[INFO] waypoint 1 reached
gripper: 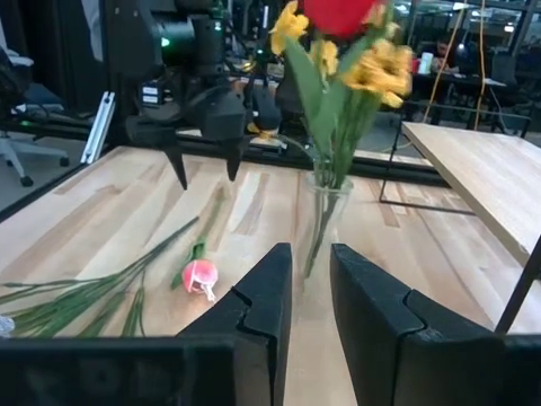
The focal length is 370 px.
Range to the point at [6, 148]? 280.0 cm.
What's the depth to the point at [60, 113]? 84.2 cm.
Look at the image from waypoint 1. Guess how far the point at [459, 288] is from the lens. 44.6 cm.
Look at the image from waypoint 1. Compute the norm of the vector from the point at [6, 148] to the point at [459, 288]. 327.7 cm.
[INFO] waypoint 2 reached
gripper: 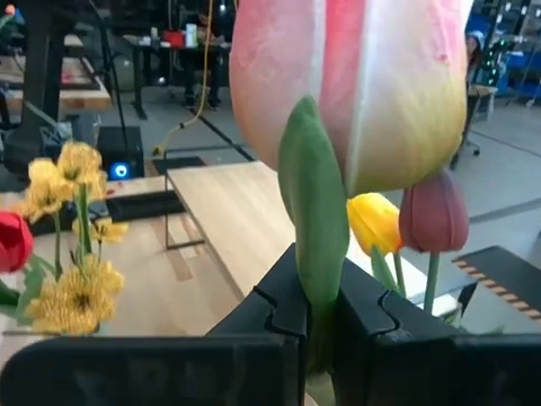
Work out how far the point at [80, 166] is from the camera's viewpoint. 20.5 cm.
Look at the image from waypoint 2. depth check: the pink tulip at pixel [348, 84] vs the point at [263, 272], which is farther The point at [263, 272].
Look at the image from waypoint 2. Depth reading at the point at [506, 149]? 407.4 cm.
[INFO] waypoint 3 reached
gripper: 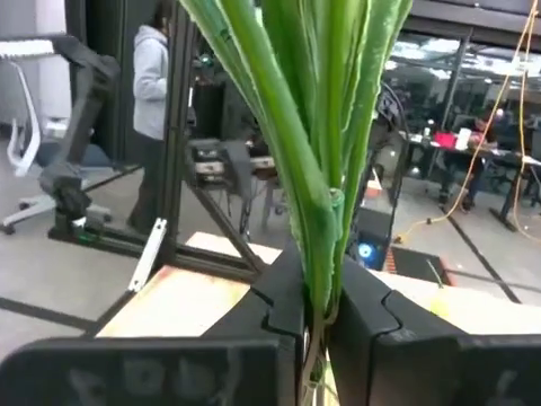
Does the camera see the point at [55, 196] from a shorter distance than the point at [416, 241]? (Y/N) Y.
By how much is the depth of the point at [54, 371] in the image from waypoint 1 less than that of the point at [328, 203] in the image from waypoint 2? 3.8 cm.
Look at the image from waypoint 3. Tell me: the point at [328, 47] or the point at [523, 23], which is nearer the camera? The point at [328, 47].
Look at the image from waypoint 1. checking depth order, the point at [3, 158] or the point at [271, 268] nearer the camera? The point at [271, 268].
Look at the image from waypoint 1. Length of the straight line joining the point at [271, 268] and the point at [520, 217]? 29.7 cm.
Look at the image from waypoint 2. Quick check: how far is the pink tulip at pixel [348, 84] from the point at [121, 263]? 60.0 cm.
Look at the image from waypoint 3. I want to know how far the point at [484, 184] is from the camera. 412.1 cm.
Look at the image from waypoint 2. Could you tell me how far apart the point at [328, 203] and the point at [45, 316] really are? 18.6 cm.
